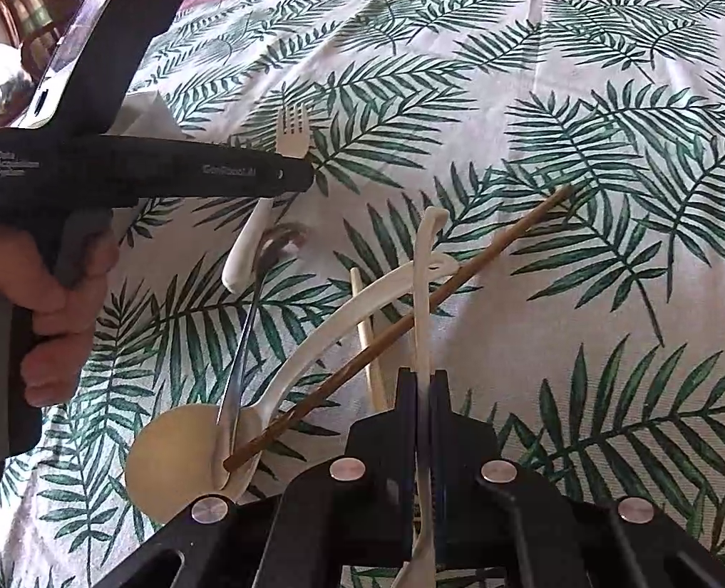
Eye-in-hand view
Input: Where in the image do you see the fork, and how far from the camera (in cm)?
Output: x=293, y=127, 30 cm
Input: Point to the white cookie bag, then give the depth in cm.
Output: Not in this picture.
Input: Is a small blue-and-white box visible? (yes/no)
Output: No.
